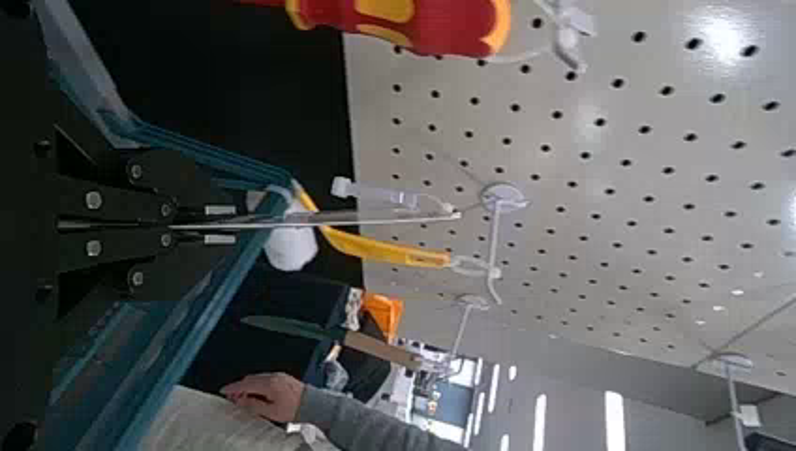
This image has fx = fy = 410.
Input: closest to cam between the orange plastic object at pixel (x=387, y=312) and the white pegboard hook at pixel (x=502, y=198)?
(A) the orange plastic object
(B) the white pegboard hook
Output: (B)
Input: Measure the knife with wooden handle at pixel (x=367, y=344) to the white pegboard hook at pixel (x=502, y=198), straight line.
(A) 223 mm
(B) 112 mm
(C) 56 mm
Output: (A)
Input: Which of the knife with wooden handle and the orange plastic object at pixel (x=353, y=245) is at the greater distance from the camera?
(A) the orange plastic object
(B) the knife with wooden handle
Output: (B)
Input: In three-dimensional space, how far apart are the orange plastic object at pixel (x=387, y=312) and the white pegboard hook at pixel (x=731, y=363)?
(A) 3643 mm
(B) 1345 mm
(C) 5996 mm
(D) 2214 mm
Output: (B)
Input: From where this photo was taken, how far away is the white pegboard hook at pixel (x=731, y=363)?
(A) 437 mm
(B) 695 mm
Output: (A)
